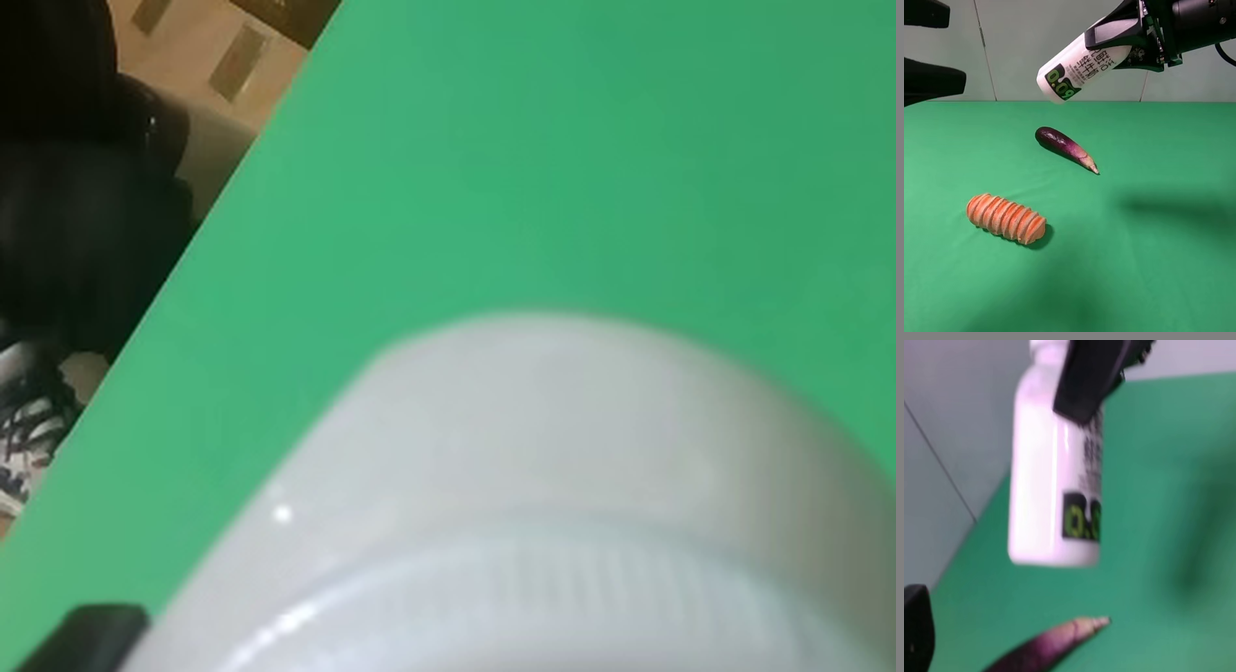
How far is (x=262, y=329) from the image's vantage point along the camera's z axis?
0.697 meters

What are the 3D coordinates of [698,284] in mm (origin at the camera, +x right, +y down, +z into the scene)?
(84, -17, 521)

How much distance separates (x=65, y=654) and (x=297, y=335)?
557 millimetres

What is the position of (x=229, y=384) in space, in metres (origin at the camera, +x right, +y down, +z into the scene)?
(-0.096, 0.021, 0.696)

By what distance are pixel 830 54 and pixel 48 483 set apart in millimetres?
441

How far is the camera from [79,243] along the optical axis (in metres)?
1.086

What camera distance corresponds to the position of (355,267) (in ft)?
2.181

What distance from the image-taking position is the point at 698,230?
1.744 feet

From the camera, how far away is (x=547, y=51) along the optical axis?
63.1cm

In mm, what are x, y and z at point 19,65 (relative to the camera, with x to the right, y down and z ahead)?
(-330, -208, 1216)

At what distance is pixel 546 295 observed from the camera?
0.574 meters

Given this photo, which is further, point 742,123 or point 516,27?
point 516,27

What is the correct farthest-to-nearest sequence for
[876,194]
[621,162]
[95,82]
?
[95,82] → [621,162] → [876,194]

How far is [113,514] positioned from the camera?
0.720 metres

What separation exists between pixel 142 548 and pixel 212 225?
16.2 centimetres

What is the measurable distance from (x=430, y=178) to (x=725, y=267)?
0.173 metres

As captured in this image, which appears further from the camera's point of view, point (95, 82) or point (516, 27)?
point (95, 82)

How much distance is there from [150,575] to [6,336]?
1.128 ft

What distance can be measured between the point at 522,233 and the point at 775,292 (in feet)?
0.421

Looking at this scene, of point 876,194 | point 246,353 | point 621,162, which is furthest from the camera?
point 246,353

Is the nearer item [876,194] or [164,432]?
[876,194]

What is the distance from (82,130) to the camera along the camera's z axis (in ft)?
4.069

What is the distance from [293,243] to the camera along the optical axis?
706mm
